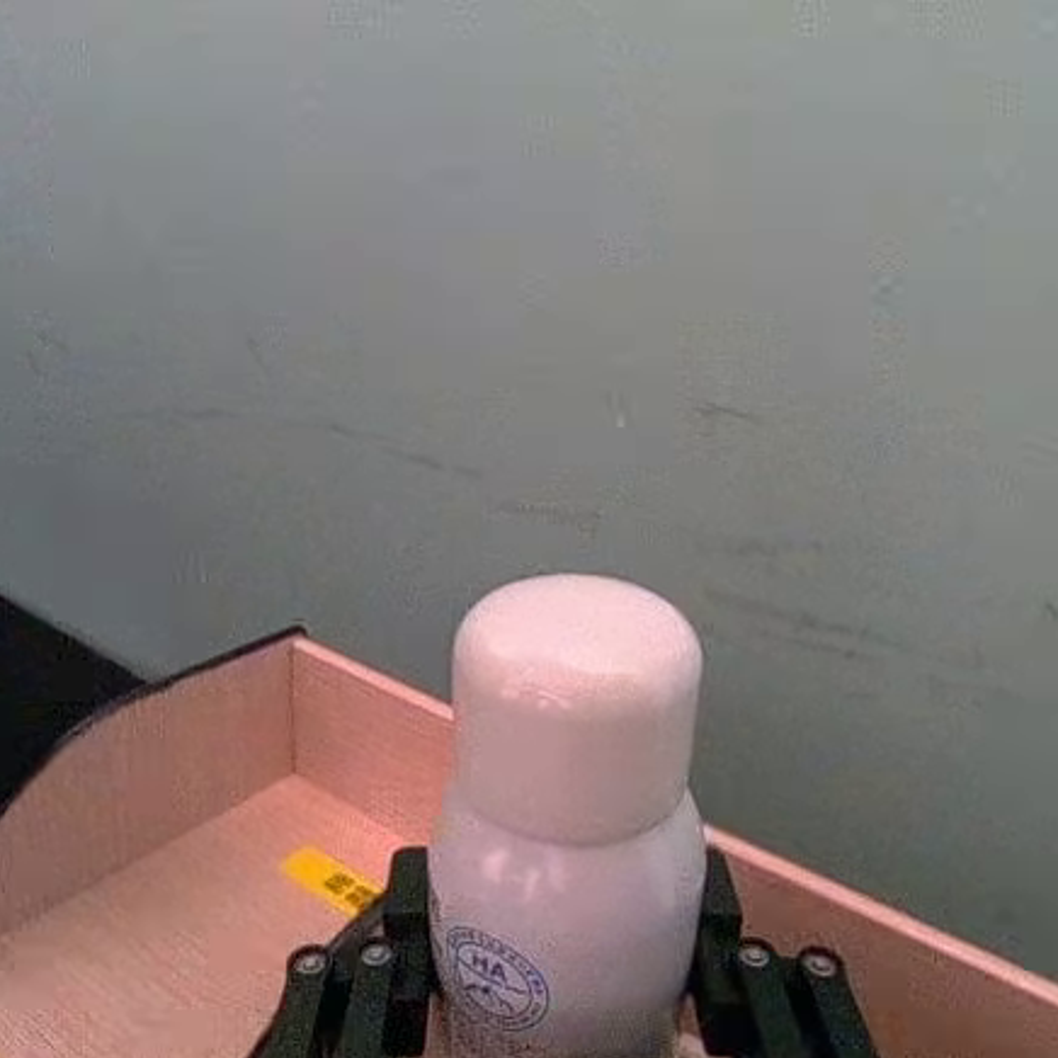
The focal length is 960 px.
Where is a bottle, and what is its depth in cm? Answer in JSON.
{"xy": [564, 855], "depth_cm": 12.4}
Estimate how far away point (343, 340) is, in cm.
38.9
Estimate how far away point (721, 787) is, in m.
0.341
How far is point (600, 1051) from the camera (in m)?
0.136
